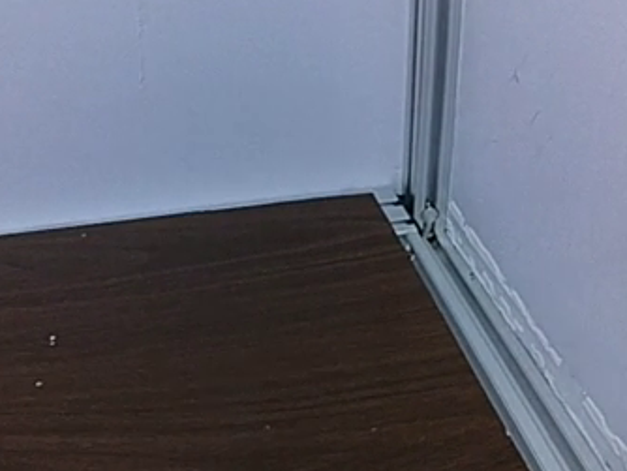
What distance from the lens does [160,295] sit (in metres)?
0.370

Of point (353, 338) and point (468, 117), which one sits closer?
point (353, 338)

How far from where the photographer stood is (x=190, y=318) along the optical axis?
13.87 inches

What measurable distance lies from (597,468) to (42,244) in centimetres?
37.6

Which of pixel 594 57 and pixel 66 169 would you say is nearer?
pixel 594 57

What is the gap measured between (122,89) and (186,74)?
4.7 cm

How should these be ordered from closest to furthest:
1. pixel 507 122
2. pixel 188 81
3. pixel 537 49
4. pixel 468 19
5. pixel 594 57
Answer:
pixel 594 57 → pixel 537 49 → pixel 507 122 → pixel 468 19 → pixel 188 81

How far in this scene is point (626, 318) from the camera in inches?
10.55

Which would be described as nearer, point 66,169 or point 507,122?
point 507,122

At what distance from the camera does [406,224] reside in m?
0.456

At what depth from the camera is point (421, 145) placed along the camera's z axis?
0.468 m

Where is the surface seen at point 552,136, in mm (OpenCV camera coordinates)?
(127, -53, 321)

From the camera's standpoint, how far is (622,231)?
0.266 metres

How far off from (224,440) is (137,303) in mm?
121

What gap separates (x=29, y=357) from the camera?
12.72 inches

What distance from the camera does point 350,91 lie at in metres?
0.463

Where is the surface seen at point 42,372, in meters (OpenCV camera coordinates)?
(-0.144, 0.072, 0.313)

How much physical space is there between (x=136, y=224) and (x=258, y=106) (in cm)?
12.2

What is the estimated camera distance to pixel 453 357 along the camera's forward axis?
315mm

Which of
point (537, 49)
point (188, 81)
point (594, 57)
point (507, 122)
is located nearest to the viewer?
point (594, 57)

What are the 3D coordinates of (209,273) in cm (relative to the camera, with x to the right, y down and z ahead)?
(-6.4, 2.3, 39.0)

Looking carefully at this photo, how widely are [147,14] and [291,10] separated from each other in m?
0.101

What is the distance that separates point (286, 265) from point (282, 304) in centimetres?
4.1
